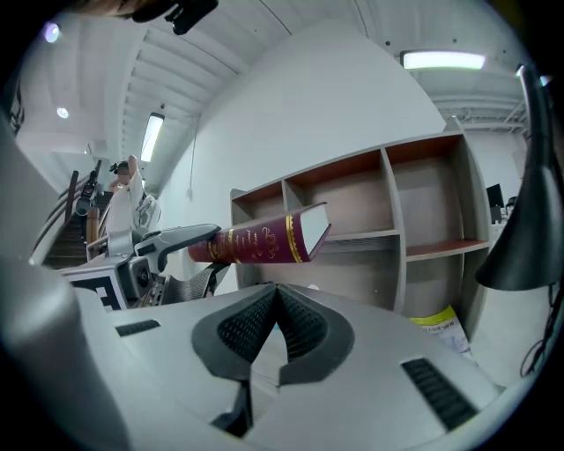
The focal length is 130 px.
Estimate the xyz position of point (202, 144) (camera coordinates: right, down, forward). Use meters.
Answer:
(-0.928, -0.914, 1.293)

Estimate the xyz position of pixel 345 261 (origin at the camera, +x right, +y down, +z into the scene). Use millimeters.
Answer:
(231, 143, 447)

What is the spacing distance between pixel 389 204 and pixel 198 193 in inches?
57.95

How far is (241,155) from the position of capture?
2.747 ft

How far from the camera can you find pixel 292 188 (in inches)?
18.50

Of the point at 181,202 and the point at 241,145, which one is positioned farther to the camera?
the point at 181,202

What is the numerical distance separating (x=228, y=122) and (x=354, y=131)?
3.553ft

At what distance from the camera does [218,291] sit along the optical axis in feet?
3.05

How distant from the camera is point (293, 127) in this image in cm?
60.3

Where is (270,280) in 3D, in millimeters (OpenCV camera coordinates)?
(-54, 300, 645)

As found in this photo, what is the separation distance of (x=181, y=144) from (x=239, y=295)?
3037 millimetres

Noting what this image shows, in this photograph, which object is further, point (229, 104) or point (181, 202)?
point (181, 202)

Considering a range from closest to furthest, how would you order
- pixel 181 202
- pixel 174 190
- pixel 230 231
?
pixel 230 231, pixel 181 202, pixel 174 190

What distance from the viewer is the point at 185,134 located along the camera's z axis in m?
1.79

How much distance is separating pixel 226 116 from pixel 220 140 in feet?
0.89

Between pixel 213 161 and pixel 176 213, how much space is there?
1.16 meters

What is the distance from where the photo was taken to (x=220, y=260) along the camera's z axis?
16.2 centimetres

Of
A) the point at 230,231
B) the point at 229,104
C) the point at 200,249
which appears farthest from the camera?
the point at 229,104

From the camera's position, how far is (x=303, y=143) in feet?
1.88

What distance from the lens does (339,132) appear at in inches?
18.72

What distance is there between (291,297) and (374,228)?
43.7 cm

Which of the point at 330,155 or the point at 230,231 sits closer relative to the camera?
the point at 230,231

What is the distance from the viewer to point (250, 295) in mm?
82
